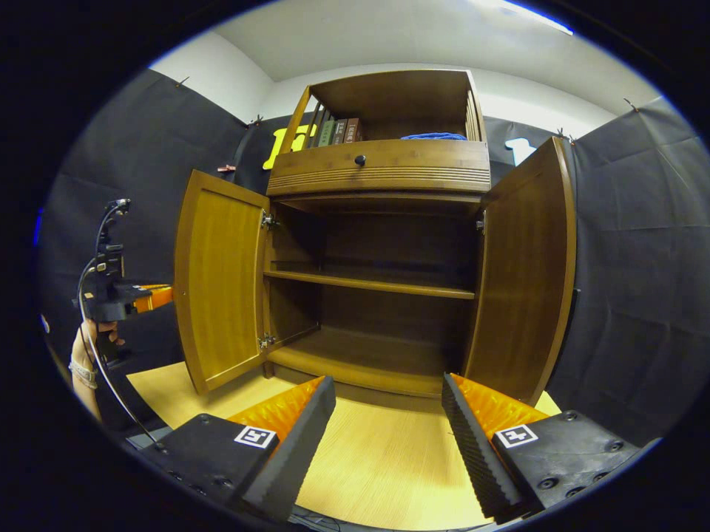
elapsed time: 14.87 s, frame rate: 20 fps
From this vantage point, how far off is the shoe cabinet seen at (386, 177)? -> 47.7 centimeters
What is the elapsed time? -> 14.87 s
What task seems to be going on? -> Opening or closing cabinet doors
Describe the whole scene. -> A brown wooden cabinet stands on a pale wooden surface with its two doors open, showing empty shelves inside. Books and a blue item sit in the open space at its top, and black cloth hangs around the area. Two black and orange gripper fingers reach in from the bottom, while a hand at the left holds another gripper device.
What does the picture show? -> A fisheye view of a brown wooden cabinet with both doors open, with gripper fingers in the foreground and another gripper device held at the left.
